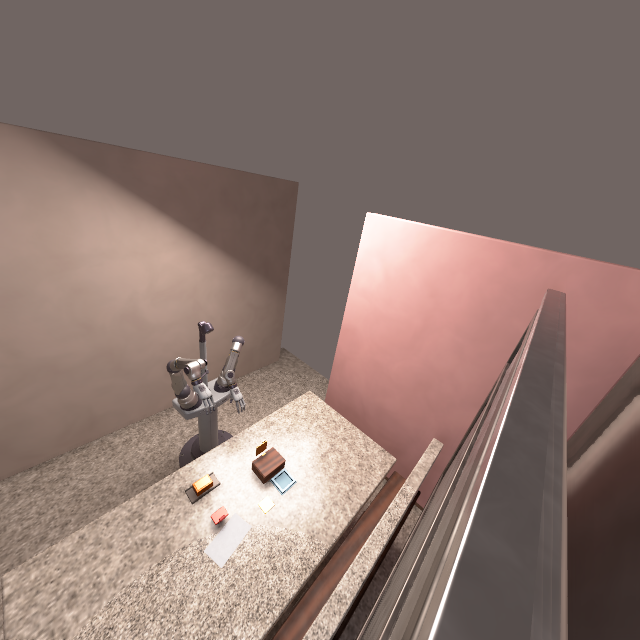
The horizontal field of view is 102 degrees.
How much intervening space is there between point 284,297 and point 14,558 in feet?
10.40

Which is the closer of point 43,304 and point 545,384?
point 545,384

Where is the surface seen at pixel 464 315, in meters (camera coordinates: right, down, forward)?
(1.017, -0.032, 1.825)

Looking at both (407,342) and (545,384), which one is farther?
(407,342)

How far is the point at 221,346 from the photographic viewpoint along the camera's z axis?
324.8 centimetres

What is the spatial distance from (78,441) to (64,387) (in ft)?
2.13

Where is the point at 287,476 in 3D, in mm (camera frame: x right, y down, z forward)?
(-222, 1068, 1770)

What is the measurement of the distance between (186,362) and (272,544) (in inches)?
45.23

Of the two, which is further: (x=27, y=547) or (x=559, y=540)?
(x=27, y=547)

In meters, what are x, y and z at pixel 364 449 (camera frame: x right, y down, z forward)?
(0.354, 1.031, 2.065)

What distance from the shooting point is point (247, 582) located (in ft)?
4.19

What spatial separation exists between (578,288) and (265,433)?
2.22 metres

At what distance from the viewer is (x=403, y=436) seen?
2.41 metres

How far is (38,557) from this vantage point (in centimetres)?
123.8

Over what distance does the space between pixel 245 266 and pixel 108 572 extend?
8.404 ft

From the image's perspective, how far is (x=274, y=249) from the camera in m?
3.23

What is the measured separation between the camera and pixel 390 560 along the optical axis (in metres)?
2.09

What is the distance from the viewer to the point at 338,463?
6.303 ft

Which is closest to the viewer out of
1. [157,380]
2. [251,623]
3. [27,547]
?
[251,623]

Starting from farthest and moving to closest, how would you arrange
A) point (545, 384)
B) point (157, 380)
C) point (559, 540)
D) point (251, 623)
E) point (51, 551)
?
point (157, 380) → point (51, 551) → point (251, 623) → point (545, 384) → point (559, 540)

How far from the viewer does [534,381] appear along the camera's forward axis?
502 millimetres

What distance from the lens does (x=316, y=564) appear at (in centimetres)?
138.2

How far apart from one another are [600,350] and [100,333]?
11.522 ft
